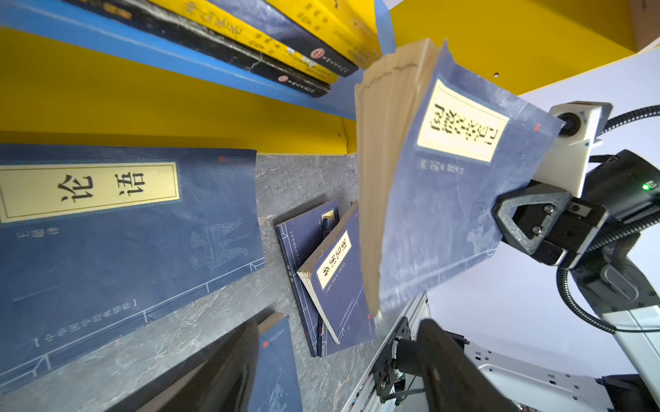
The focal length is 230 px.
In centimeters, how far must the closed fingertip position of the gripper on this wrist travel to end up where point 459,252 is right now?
11.8

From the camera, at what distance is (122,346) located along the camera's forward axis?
175 mm

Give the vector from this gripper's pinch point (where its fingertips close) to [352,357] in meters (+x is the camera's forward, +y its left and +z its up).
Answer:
(0.309, -0.034, -0.203)

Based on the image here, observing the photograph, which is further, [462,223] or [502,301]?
[502,301]

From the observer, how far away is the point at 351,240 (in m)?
0.39

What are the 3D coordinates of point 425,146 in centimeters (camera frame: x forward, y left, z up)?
(11.4, -4.6, 2.6)

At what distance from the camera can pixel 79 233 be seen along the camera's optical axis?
0.15 m

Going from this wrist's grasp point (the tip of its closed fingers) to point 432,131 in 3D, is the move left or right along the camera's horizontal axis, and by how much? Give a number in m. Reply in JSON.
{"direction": "right", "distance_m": 0.049}

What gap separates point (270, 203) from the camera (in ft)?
1.01

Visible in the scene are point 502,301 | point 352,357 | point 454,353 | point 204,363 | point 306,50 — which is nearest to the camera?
point 454,353

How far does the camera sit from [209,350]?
0.22 metres

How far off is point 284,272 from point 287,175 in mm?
129

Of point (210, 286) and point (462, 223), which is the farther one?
point (210, 286)

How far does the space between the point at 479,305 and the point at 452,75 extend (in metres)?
0.80

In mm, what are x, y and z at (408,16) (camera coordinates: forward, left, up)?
(381, -124, 289)

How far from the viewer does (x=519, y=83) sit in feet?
1.04

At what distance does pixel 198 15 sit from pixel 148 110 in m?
0.16

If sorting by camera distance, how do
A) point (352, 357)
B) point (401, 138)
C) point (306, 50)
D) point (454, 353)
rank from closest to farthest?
point (454, 353)
point (401, 138)
point (306, 50)
point (352, 357)

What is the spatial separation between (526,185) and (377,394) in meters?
0.44

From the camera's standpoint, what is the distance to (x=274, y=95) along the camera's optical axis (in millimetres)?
156

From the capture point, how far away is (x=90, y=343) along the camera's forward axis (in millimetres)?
156

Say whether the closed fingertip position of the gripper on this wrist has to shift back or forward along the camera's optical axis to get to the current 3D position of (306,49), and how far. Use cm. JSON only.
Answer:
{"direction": "forward", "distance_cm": 2.9}

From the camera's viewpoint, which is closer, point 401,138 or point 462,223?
point 401,138

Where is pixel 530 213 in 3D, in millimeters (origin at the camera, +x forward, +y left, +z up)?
(203, -173, -8)

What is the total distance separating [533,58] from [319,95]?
0.32 meters

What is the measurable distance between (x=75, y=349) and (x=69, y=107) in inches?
6.10

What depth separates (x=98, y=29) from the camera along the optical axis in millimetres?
80
